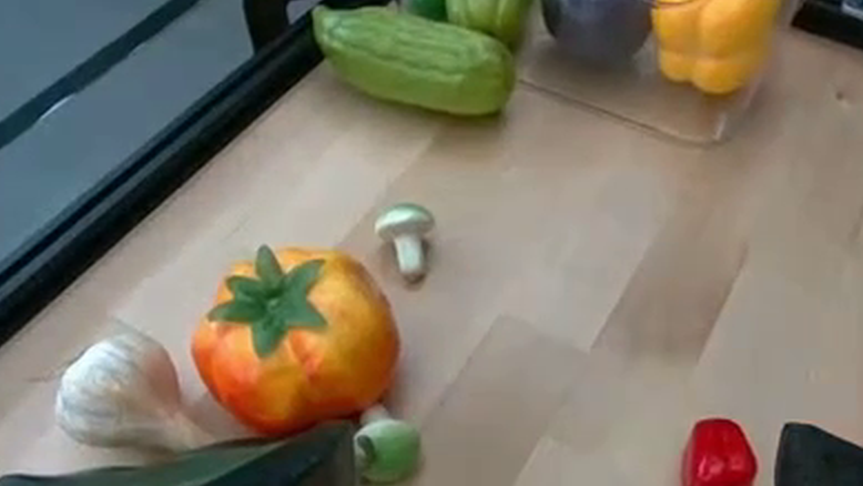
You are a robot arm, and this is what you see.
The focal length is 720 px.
Operator: If the orange tomato located at (296, 333) and the green cucumber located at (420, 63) were slid sideways until both sat on one line of sight from the camera, which would be hidden behind the other, the green cucumber or the orange tomato located at (296, 333)?
Robot: the green cucumber
Operator: After a horizontal flip of the image, would the green cucumber sit on the left side of the garlic bulb?
Robot: yes
Operator: If you moved straight from the lens to each object at the same pace, which trip, to the orange tomato located at (296, 333) or the green cucumber, would be slower?
Robot: the green cucumber
Operator: If the green cucumber tows the garlic bulb behind it, which way is the pair heading in the image, left or right?
Robot: right
Operator: In an image editor, if I drag the orange tomato located at (296, 333) horizontally until it overlaps the gripper, which direction, left or right, do I drag?
Robot: right
